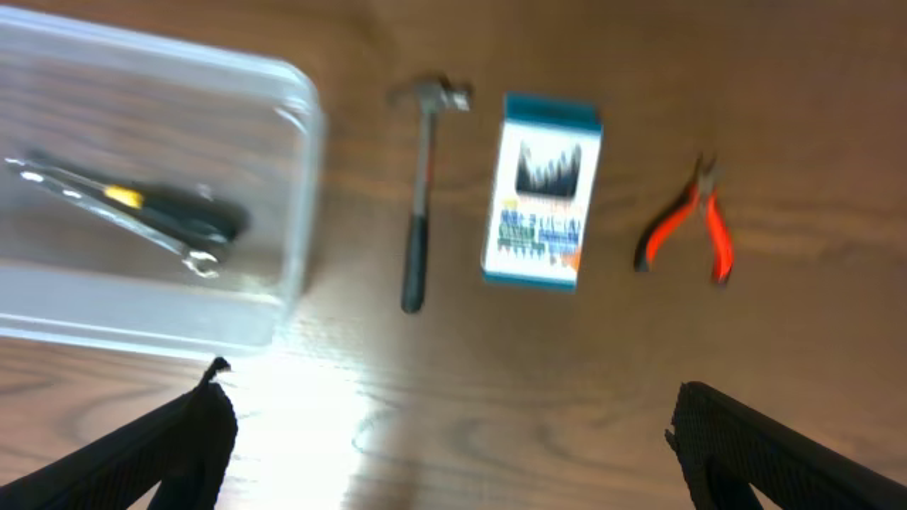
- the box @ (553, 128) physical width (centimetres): 7
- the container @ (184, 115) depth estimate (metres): 0.35
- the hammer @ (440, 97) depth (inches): 14
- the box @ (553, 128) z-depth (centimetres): 35
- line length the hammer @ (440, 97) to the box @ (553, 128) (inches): 4
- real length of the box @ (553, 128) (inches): 6
